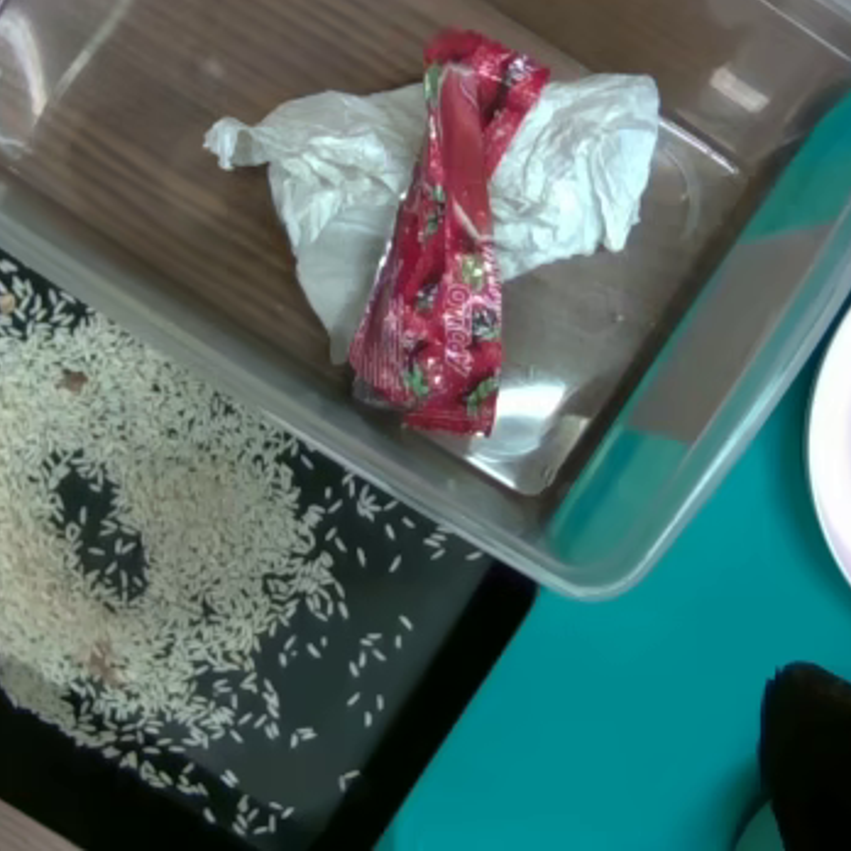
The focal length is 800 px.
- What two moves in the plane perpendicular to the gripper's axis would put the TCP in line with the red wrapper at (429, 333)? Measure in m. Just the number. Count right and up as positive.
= (+0.014, -0.021)
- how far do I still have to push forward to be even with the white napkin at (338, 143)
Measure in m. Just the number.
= 0.202
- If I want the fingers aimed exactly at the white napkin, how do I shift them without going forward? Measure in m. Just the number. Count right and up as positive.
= (-0.016, +0.037)
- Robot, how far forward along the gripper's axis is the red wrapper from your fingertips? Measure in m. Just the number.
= 0.181
